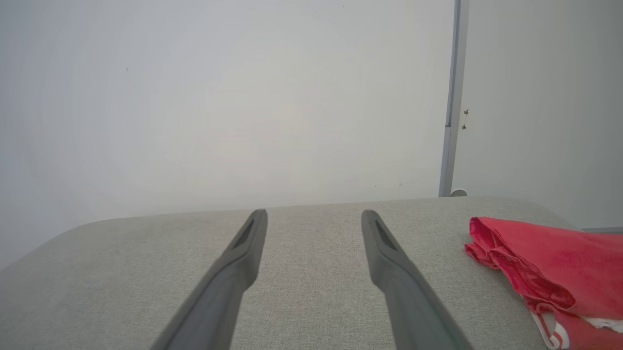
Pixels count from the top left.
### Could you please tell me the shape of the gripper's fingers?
The fingers are long and straight, narrowing toward their tips.

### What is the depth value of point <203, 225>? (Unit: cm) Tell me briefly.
Maybe 47.0 centimeters.

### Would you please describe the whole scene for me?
Two grey gripper fingers reach in from the bottom of the view over a plain, light grey-beige surface. A crumpled piece of red fabric lies on the right, with some white and orange-red showing near its lower edge. Behind the surface is a plain pale wall with a grey vertical strip toward the right.

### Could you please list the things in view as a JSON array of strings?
["gripper fingers", "red fabric", "light grey-beige surface", "pale wall", "grey vertical strip"]

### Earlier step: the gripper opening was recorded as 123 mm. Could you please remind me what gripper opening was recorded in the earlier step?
It was 123 mm.

